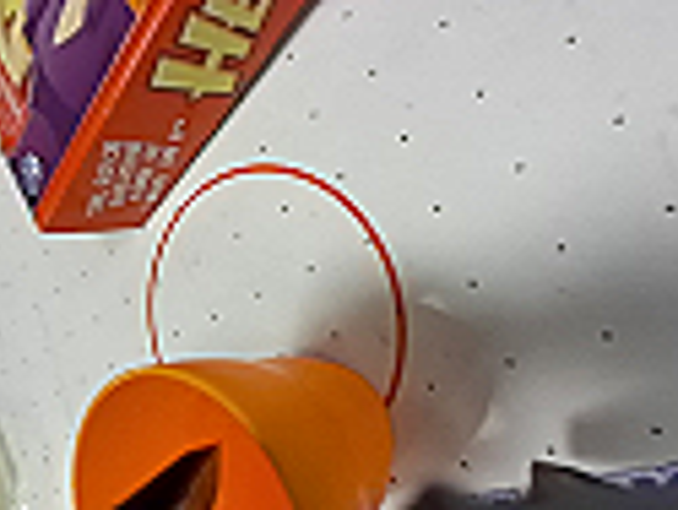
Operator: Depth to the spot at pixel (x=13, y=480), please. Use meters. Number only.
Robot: 0.288
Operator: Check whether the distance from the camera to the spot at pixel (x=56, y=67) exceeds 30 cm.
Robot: Nope.
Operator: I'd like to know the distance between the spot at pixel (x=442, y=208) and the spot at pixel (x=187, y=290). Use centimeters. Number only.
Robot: 11.7
